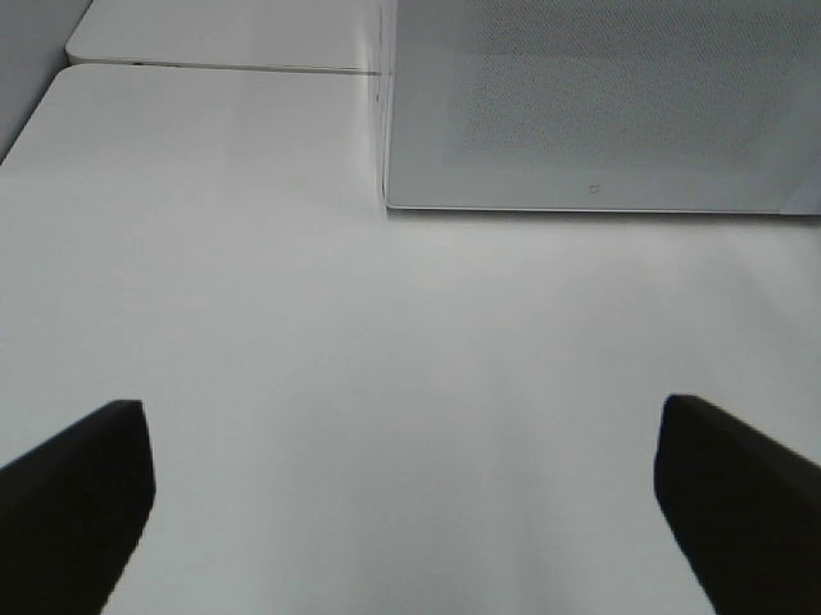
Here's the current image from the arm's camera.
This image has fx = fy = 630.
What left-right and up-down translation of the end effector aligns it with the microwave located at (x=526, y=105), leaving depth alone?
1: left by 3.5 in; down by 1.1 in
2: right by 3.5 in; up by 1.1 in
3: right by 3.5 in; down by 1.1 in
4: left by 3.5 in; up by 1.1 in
2: right by 3.5 in; up by 1.1 in
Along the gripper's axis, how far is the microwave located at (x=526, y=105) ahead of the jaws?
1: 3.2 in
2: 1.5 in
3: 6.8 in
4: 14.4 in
4: 14.4 in
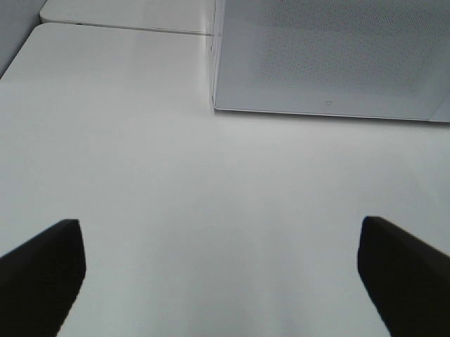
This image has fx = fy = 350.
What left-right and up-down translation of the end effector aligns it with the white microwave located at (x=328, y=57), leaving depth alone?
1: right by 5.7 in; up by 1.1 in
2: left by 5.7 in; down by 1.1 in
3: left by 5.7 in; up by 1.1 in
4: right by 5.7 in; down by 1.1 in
1: right by 5.7 in; up by 1.1 in
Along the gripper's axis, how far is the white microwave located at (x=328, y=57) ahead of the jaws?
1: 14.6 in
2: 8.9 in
1: 14.6 in
